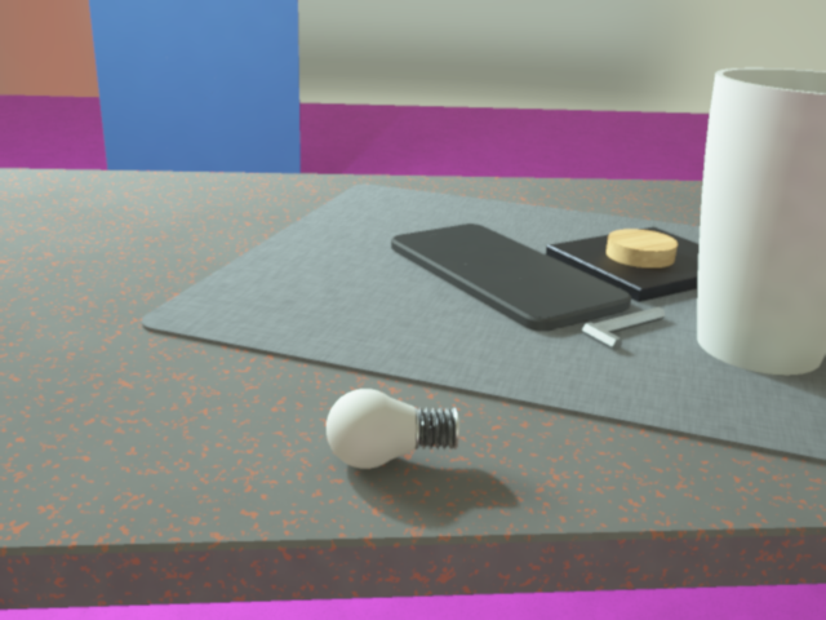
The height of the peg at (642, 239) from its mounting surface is 1.1 cm.
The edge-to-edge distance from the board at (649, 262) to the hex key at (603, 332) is 2.0 cm.
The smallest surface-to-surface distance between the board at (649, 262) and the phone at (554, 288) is 0.8 cm.
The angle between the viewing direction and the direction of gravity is 66°.
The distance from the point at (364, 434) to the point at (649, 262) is 28.0 cm.
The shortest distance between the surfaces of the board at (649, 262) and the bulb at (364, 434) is 20.0 cm.
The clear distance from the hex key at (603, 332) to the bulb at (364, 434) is 12.8 cm.
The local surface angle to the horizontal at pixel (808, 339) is 81°.
